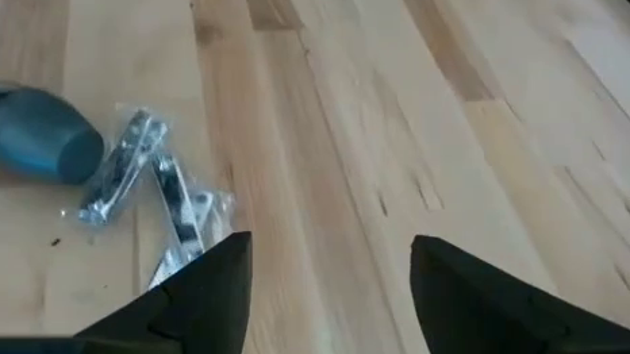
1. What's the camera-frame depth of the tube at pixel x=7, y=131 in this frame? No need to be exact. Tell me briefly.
Roughly 201 mm from the viewpoint.
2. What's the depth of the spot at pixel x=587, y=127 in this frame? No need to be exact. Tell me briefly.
Roughly 326 mm from the viewpoint.
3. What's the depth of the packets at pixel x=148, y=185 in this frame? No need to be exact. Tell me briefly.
Roughly 242 mm from the viewpoint.
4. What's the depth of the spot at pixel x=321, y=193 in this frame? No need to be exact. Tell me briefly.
Roughly 259 mm from the viewpoint.
